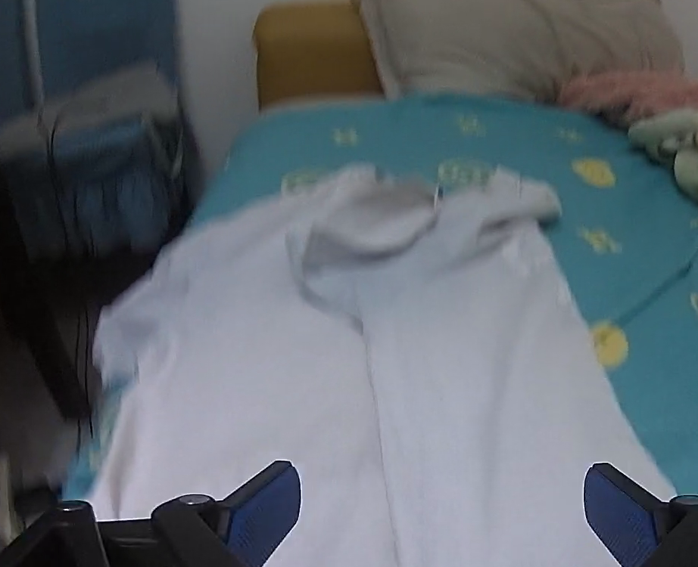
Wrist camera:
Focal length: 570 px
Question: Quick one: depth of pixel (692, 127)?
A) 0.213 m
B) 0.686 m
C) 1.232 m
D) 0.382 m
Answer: B

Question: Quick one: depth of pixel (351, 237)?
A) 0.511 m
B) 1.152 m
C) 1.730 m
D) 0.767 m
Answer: A

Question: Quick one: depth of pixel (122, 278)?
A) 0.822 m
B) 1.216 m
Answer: B

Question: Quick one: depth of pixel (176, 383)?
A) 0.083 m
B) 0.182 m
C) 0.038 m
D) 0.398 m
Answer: D

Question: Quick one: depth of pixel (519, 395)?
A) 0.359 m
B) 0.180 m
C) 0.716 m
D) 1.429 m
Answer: A

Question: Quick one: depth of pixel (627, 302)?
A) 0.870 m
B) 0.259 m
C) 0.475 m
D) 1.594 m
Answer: C

